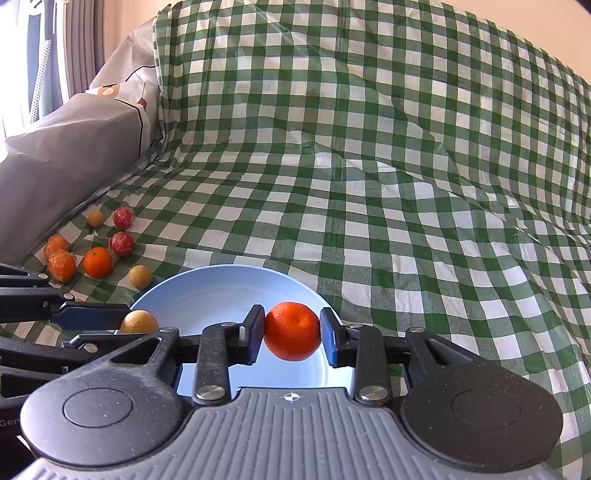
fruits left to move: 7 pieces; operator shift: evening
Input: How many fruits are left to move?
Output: There are 7 pieces left to move.
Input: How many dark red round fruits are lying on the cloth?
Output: There are two dark red round fruits on the cloth.
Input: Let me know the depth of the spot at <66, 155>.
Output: 0.312 meters.
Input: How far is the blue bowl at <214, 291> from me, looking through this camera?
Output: 0.268 meters.
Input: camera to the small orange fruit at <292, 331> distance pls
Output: 0.119 meters.
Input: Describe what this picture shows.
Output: A black and grey gripper holds an orange fruit over a light blue plate on a green and white checked cloth, with more small round fruits lying to the left.
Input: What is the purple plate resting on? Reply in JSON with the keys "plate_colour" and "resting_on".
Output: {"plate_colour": "light blue, not purple", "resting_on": "checked cloth"}
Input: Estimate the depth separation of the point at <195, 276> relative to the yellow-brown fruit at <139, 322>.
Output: 0.112 meters.
